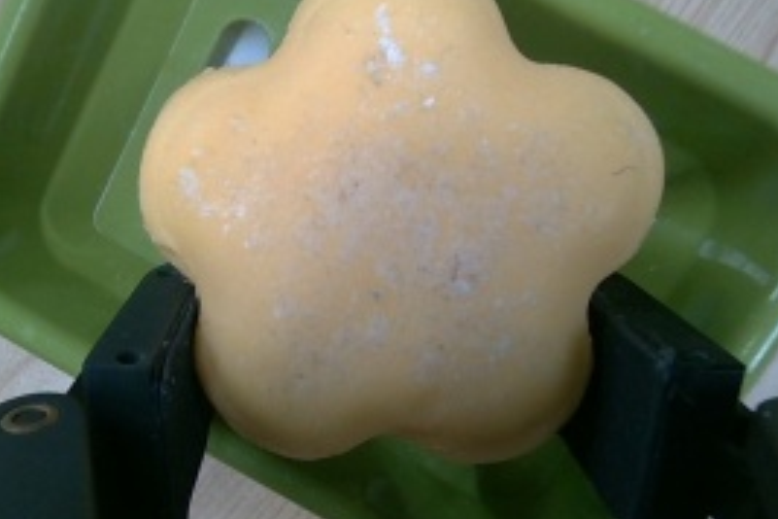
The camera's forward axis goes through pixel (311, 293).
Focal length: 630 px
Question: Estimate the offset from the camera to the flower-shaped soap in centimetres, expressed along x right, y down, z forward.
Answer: [1.1, -1.3, 7.4]

